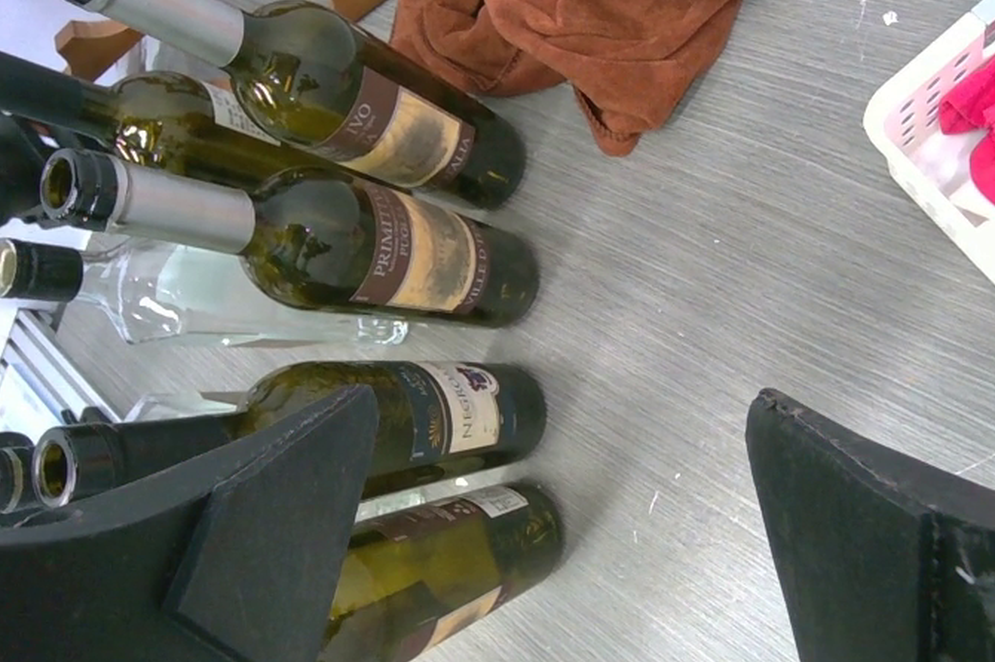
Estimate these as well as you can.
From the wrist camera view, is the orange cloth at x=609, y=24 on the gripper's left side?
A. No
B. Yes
A
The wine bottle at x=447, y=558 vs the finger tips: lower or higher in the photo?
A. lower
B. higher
A
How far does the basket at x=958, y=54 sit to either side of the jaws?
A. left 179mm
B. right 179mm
B
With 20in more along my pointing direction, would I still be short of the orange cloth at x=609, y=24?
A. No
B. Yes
A
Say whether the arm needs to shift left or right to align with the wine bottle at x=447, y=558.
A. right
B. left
B
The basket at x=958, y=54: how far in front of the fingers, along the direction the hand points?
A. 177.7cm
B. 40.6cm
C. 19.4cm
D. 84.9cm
C
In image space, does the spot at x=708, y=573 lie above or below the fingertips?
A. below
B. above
A
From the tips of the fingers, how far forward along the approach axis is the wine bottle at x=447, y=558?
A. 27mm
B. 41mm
B
